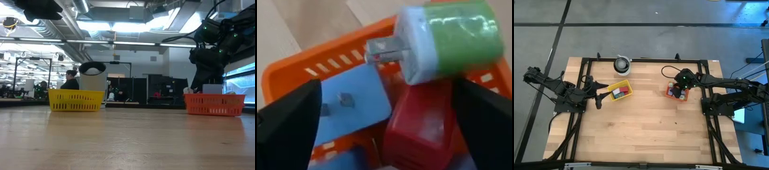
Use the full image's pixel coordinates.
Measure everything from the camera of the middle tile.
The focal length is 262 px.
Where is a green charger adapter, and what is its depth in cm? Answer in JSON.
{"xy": [455, 40], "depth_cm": 9.4}
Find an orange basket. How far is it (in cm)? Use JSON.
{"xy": [302, 67], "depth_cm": 13.1}
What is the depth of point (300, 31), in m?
0.200
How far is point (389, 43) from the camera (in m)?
0.107
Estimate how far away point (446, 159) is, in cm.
10.0
